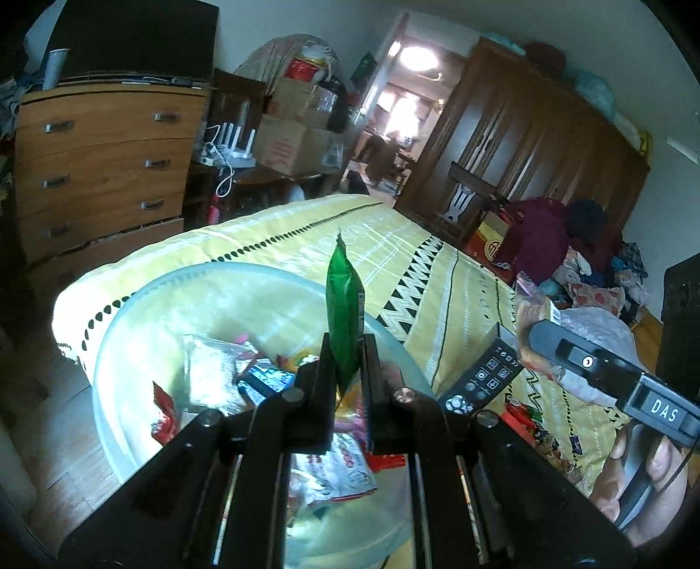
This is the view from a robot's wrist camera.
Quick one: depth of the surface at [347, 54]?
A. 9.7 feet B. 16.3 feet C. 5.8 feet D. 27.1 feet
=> C
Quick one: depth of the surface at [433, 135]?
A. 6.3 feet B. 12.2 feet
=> A
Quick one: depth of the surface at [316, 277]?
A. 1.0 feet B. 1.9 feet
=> B
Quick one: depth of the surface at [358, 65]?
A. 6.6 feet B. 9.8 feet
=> A
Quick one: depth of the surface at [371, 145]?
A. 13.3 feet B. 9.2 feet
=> A
